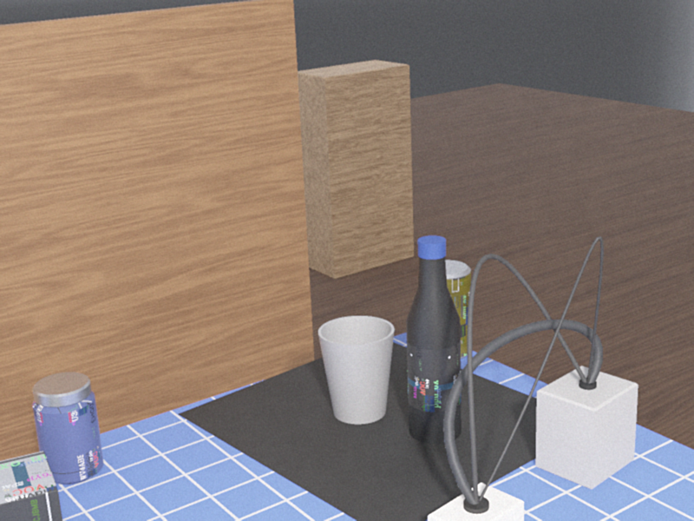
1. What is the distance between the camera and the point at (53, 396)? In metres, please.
1.08 m.
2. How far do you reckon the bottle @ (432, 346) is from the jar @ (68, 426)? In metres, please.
0.40 m.
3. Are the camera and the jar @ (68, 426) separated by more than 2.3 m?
No.
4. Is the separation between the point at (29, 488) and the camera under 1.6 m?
Yes.
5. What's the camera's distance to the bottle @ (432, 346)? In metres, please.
1.13 m.
